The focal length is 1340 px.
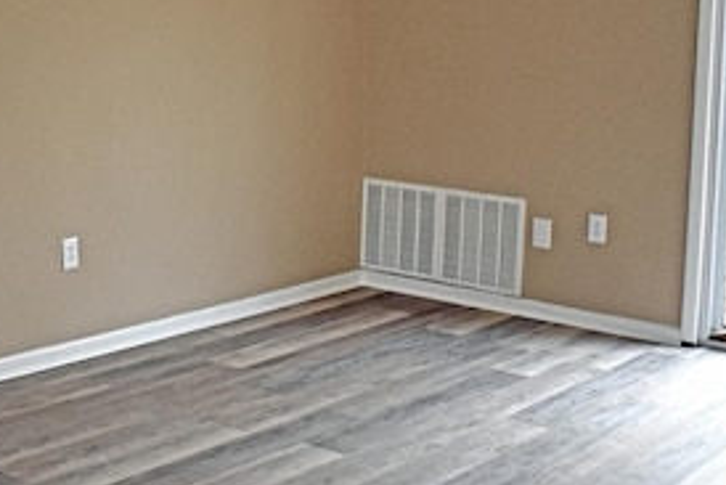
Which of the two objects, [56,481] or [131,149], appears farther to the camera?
[131,149]

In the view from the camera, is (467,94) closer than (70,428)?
No

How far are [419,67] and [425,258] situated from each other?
899 millimetres

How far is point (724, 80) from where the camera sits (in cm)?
559

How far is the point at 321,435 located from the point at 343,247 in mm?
2108

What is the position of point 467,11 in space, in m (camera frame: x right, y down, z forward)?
(0.47, -1.04, 6.10)

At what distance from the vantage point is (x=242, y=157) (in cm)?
584

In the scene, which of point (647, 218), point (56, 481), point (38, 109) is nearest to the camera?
point (56, 481)

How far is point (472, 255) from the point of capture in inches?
248

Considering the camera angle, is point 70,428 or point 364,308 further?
point 364,308

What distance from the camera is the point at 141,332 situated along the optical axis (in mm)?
5416

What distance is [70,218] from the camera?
505 centimetres

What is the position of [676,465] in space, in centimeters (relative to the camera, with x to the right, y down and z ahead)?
(96, 69, 442)

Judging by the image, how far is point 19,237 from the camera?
486cm

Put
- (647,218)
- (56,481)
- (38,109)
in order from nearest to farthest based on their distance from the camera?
(56,481), (38,109), (647,218)

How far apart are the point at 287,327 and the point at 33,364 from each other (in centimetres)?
124

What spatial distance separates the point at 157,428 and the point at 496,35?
2.54 meters

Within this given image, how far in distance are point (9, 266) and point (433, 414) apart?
161cm

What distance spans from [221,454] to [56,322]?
1131mm

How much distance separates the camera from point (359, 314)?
607 centimetres

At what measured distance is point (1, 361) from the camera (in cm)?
483

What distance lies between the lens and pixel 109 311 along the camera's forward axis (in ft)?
17.3

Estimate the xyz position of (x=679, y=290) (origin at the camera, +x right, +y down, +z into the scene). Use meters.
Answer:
(1.28, 0.19, 5.78)
